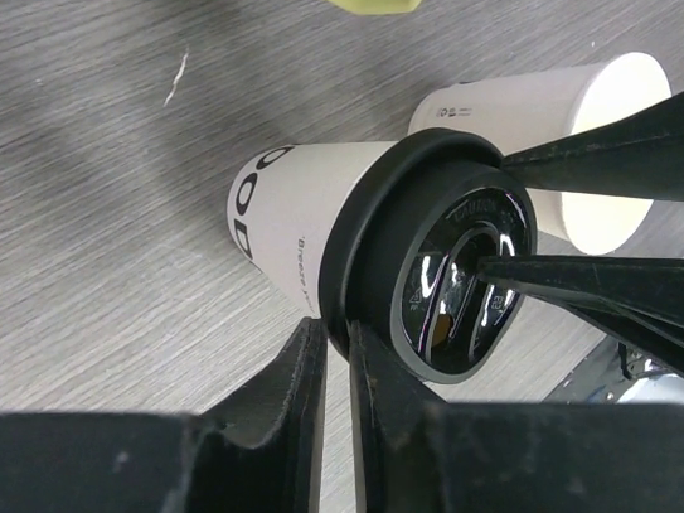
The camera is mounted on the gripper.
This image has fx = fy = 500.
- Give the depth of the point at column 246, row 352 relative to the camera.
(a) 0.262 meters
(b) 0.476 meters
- a
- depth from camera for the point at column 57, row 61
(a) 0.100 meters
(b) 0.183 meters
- b
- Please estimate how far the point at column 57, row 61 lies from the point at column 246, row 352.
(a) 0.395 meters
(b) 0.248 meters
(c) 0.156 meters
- c
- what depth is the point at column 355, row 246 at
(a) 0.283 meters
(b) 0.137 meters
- b
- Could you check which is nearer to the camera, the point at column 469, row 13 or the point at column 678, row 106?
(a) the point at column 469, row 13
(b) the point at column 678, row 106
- b
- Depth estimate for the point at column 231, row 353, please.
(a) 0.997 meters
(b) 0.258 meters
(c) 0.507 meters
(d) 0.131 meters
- b
